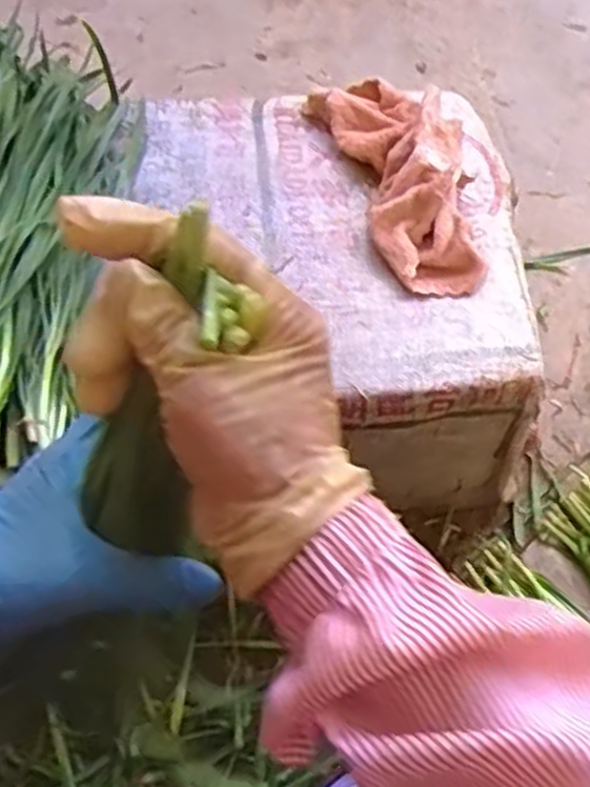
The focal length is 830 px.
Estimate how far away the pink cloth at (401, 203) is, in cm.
70.9
